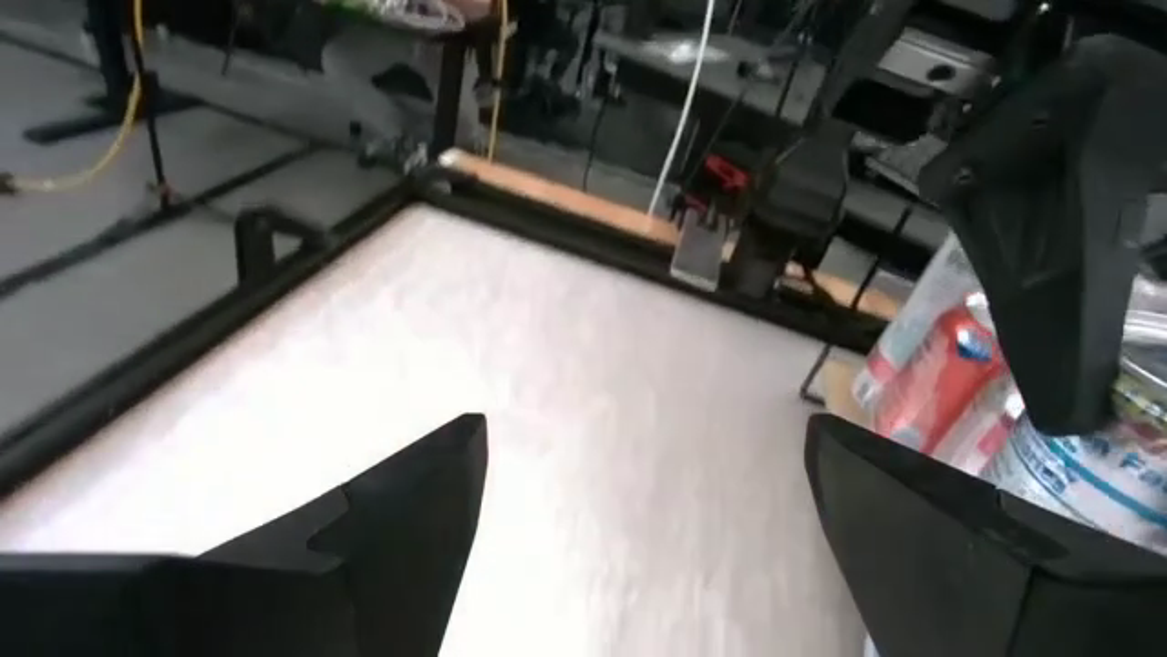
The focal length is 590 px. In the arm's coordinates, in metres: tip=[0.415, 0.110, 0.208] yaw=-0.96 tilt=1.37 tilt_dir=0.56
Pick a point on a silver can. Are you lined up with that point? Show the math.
Silver can: at (1091, 475)
Spot straight below the gripper: below the picture
Offset right in the picture: about 0.170 m
Offset up in the picture: about 0.058 m
Picture right, in the arm's axes = (cos(yaw), sin(yaw)) = (cos(-0.96), sin(-0.96)) = (0.574, -0.819)
Picture up, in the arm's axes = (-sin(yaw), cos(yaw)) = (0.819, 0.574)
Move = offset right * picture right + offset up * picture up = 0.170 * (0.574, -0.819) + 0.058 * (0.819, 0.574) = (0.145, -0.106) m
Goal = tip + move = (0.415, 0.110) + (0.145, -0.106) = (0.560, 0.004) m
Distance to move = sqrt(0.145^2 + (-0.106)^2) = 0.180 m
Lined up (within 0.02 m)? 0.180 >= 0.02, so no
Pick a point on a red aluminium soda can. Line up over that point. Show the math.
Red aluminium soda can: at (954, 365)
Spot straight below the gripper: below the picture
Offset right in the picture: about 0.213 m
Offset up in the picture: about 0.183 m
Picture right, in the arm's axes = (cos(yaw), sin(yaw)) = (cos(-0.96), sin(-0.96)) = (0.574, -0.819)
Picture up, in the arm's axes = (-sin(yaw), cos(yaw)) = (0.819, 0.574)
Move = offset right * picture right + offset up * picture up = 0.213 * (0.574, -0.819) + 0.183 * (0.819, 0.574) = (0.272, -0.069) m
Goal = tip + move = (0.415, 0.110) + (0.272, -0.069) = (0.687, 0.041) m
Distance to move = sqrt(0.272^2 + (-0.069)^2) = 0.281 m
Lined up already (within 0.02 m)? 0.281 >= 0.02, so no
